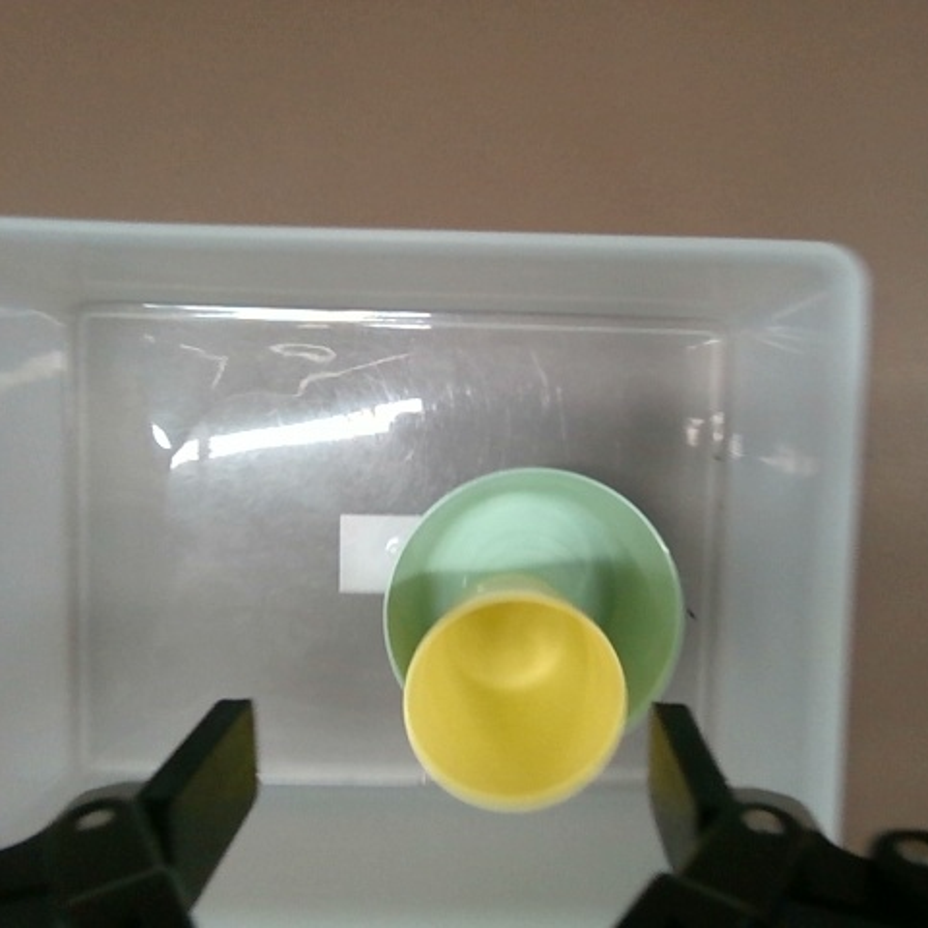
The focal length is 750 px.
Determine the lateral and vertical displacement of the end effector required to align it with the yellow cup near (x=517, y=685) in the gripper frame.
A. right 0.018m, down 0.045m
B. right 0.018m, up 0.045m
A
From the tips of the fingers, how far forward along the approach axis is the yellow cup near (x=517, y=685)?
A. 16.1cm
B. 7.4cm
A
